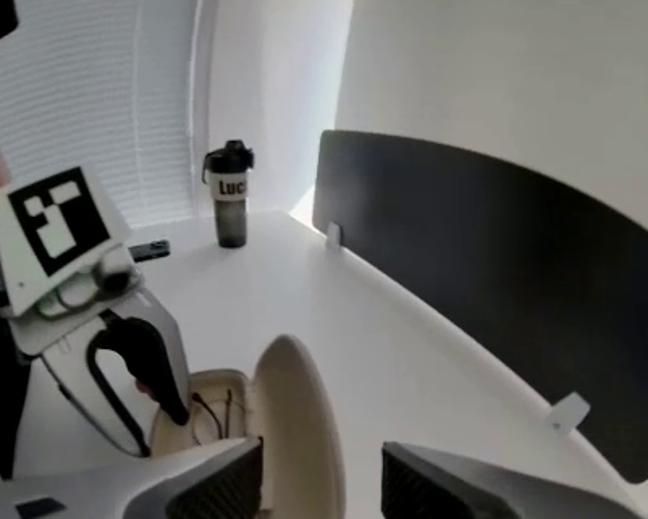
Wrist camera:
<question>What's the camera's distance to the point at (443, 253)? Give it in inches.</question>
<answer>13.9 inches</answer>
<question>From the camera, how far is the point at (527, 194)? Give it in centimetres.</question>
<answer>24.4 centimetres</answer>
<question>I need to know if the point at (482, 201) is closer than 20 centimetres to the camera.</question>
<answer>no</answer>
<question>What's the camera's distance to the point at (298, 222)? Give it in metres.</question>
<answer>0.739 metres</answer>
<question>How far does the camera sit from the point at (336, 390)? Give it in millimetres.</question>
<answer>240 millimetres</answer>
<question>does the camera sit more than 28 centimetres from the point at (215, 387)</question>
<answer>no</answer>
